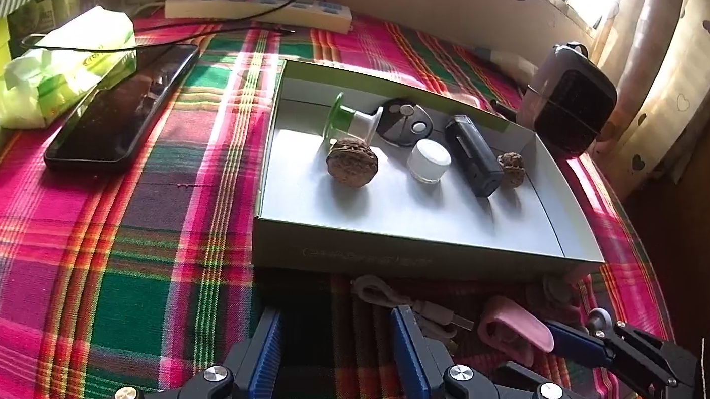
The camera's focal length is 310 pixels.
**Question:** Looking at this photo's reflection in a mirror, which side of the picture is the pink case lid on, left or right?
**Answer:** Left

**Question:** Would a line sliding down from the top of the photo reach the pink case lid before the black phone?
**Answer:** No

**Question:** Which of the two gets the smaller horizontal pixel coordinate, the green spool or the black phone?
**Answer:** The black phone

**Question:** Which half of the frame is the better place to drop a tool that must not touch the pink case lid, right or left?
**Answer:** Left

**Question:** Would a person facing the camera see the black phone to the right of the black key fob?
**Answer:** Yes

